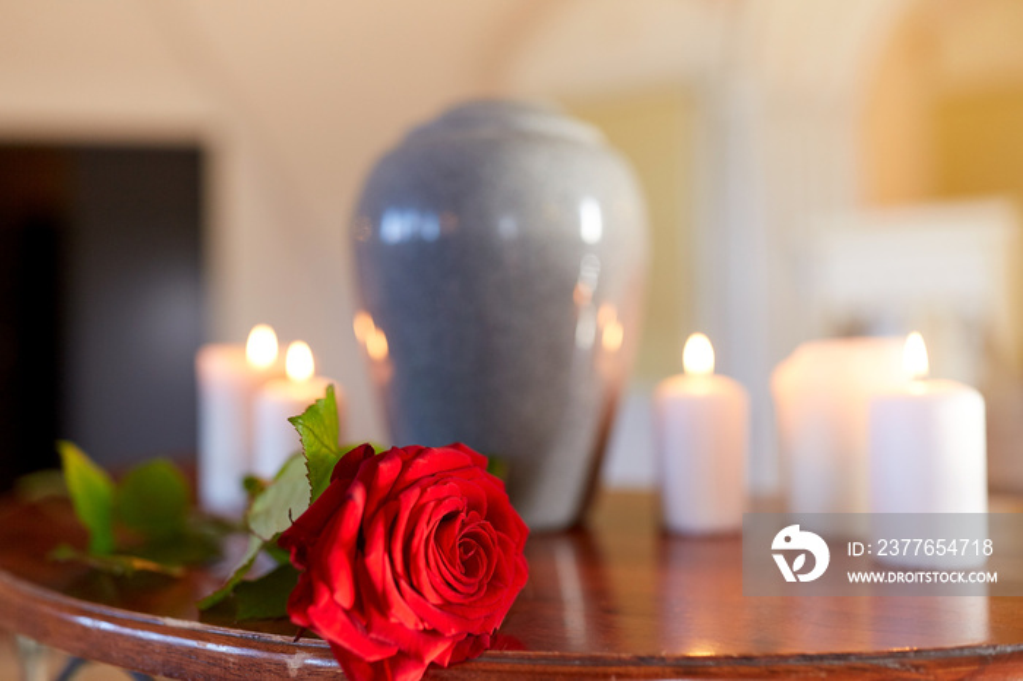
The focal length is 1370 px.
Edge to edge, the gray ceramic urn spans 0.17 m.
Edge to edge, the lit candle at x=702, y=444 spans 0.05 m.
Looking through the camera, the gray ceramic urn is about 0.80 m away.
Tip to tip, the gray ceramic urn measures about 0.25 m.
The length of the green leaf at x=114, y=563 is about 0.07 m.
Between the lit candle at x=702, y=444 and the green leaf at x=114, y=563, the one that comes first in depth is the green leaf.
